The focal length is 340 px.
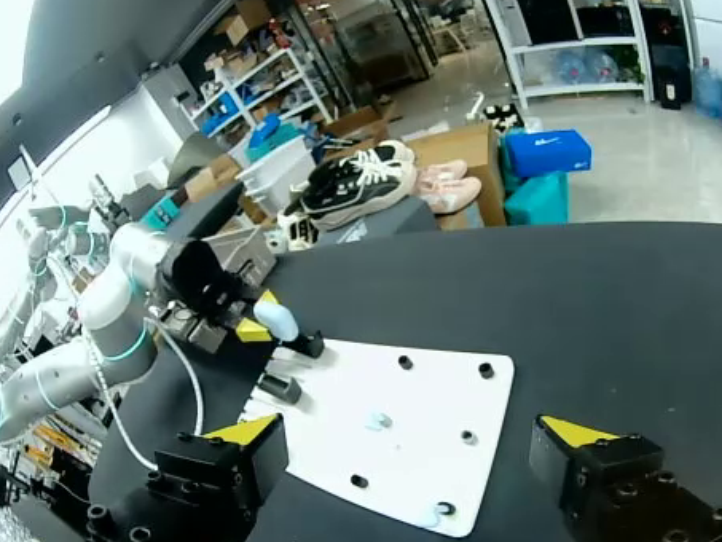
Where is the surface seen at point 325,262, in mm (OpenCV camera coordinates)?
(-57, -14, 540)

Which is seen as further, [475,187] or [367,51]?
[367,51]

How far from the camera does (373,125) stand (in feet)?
8.728

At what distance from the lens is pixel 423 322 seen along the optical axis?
1.149 ft

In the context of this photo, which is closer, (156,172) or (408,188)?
(408,188)

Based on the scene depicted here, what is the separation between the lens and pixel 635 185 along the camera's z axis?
125.5 centimetres

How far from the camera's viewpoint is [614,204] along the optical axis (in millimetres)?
1243

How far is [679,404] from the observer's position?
152 mm

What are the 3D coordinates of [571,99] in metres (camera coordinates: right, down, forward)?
(1.755, -1.563, 2.240)

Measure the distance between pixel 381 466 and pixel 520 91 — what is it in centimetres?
311.8

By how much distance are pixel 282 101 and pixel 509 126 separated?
2.977 m

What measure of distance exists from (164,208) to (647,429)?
94.87 inches

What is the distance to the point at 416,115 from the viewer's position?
3.364m

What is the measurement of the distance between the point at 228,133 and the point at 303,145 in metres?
3.002

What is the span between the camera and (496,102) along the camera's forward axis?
2737 millimetres

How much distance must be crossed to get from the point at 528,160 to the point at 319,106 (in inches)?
110.25

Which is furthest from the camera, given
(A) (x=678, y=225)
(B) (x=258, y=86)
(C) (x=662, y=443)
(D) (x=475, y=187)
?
(B) (x=258, y=86)

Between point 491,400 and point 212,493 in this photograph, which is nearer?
point 212,493

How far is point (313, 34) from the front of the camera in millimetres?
2734

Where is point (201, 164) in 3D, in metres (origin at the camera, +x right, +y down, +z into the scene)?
(-1.890, -1.248, 3.498)

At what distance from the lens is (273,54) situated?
2.961 metres

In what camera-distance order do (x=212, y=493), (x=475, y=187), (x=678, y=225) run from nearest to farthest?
(x=212, y=493)
(x=678, y=225)
(x=475, y=187)

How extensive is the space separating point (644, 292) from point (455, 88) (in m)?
4.164
